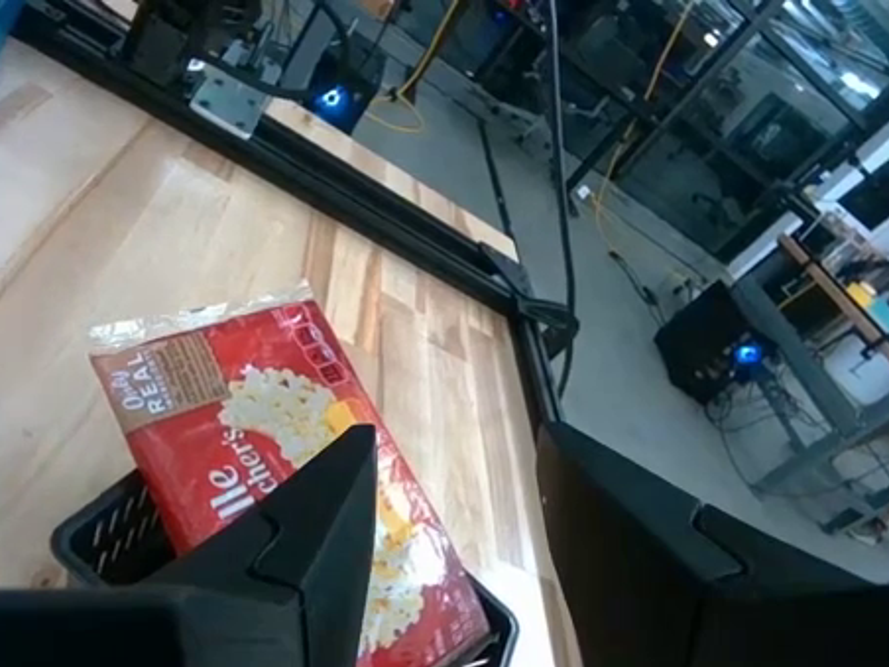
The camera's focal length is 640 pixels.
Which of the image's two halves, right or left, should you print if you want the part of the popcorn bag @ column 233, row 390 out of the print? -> Right.
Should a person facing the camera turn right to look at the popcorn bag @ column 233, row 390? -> Yes.
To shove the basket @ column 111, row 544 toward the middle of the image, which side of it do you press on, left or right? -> Left.
